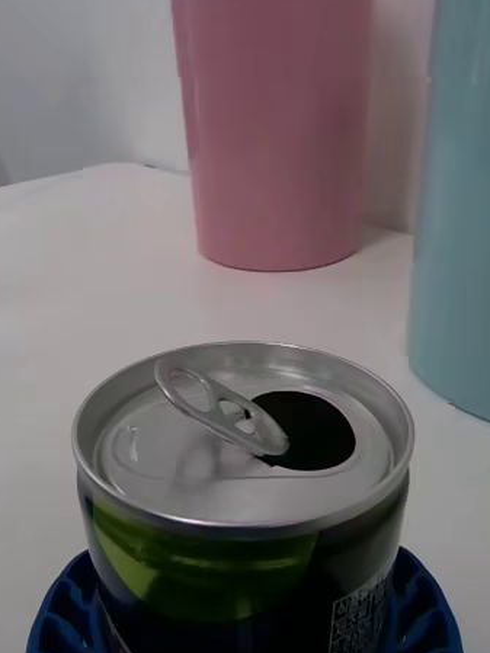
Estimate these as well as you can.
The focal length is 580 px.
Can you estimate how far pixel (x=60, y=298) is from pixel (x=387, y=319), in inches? 10.3 in.
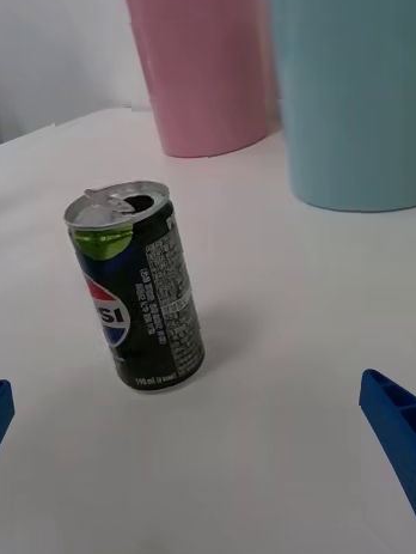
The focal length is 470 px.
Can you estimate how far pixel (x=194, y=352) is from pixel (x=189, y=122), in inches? 15.7 in.
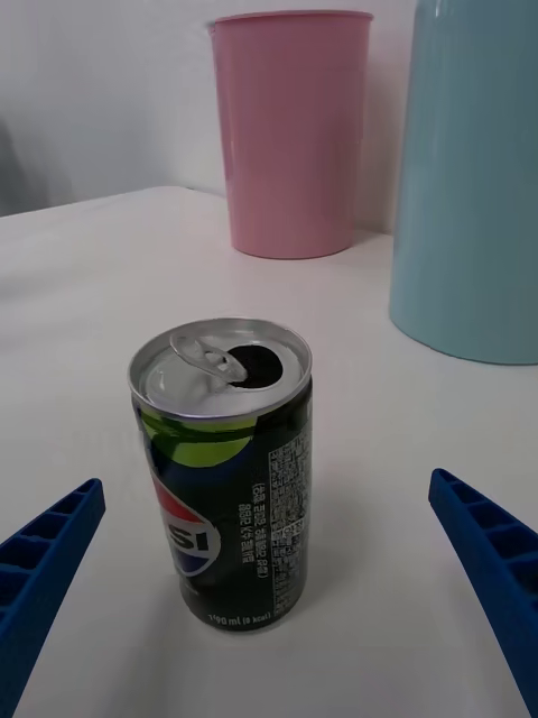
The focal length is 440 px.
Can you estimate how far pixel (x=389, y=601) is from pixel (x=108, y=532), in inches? 4.9 in.
